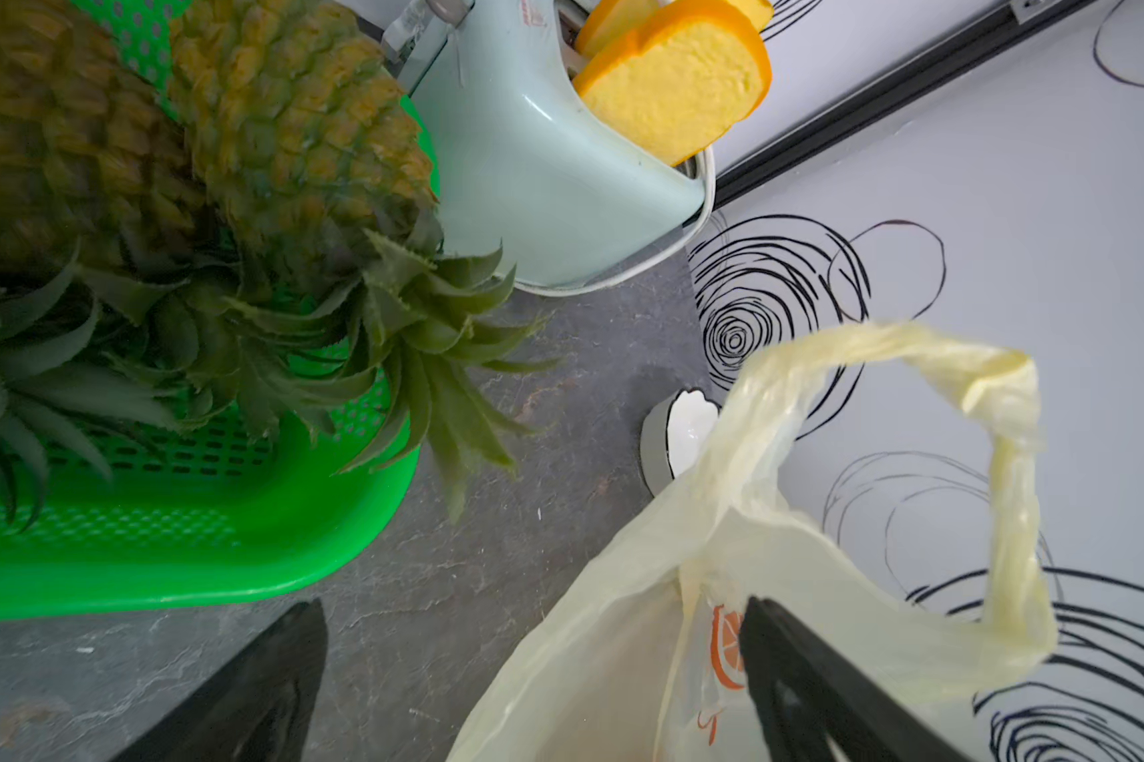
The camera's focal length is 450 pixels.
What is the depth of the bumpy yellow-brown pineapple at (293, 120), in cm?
18.4
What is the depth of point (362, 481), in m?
0.207
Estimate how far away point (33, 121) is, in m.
0.157
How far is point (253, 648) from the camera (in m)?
0.077
